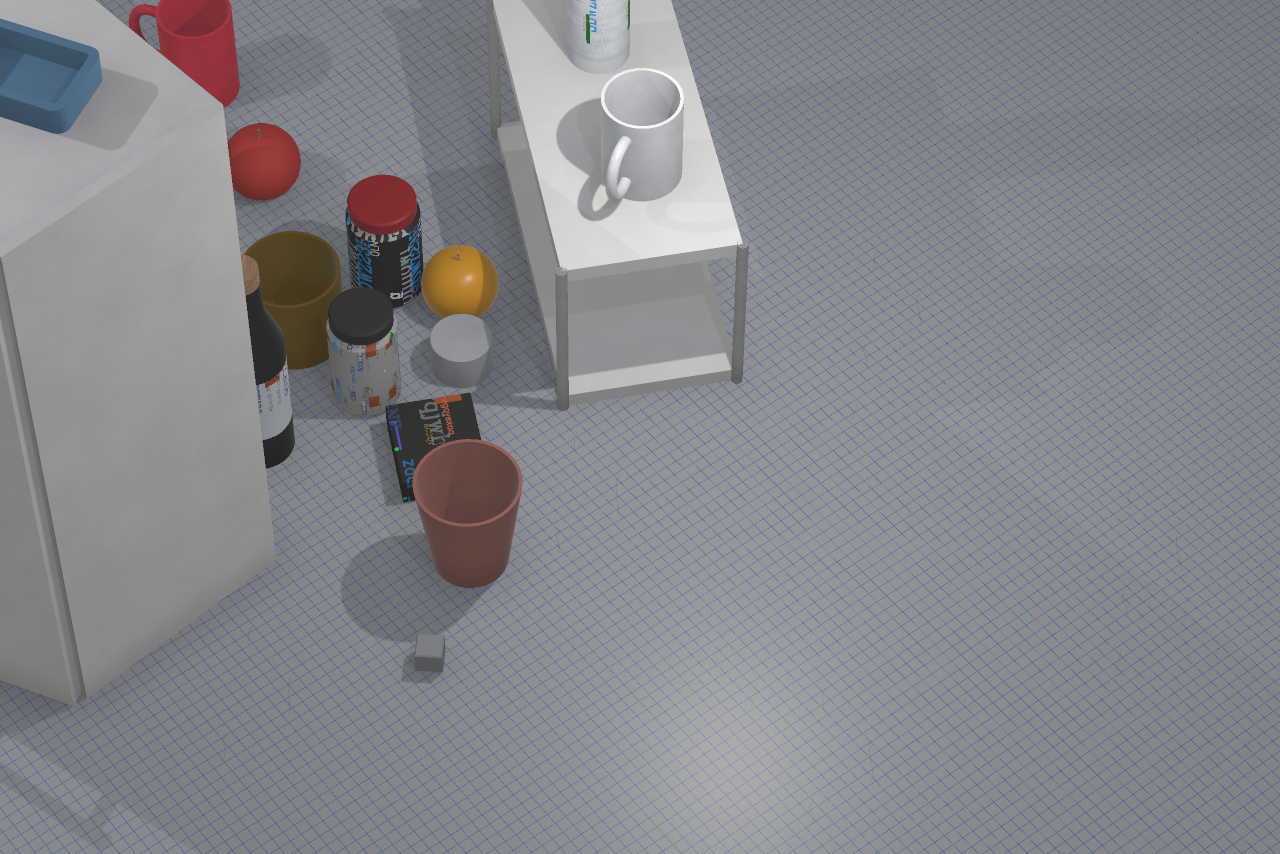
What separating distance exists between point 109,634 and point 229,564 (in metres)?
0.127

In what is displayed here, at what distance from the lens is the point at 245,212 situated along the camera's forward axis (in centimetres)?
338.7

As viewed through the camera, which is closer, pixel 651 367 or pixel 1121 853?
pixel 1121 853

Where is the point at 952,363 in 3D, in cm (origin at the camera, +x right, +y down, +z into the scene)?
(27.7, -5.6, 328.3)

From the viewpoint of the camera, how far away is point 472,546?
10.059 ft

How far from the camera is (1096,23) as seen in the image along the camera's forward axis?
354.4cm

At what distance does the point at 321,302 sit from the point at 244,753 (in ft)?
1.392

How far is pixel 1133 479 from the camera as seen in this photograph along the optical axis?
3.204 metres

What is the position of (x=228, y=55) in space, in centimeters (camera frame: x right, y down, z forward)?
(-38.0, -34.3, 342.5)

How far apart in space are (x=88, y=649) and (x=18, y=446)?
0.948 ft

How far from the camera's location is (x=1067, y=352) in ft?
10.800

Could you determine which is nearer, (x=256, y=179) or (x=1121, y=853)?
(x=1121, y=853)

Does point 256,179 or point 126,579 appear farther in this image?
point 256,179

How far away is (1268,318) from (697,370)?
20.38 inches

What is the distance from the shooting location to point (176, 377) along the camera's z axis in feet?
9.416

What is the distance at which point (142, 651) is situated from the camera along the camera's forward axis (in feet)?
10.087

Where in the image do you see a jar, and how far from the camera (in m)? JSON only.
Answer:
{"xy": [385, 238], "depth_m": 3.238}

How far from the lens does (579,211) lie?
3.148 meters
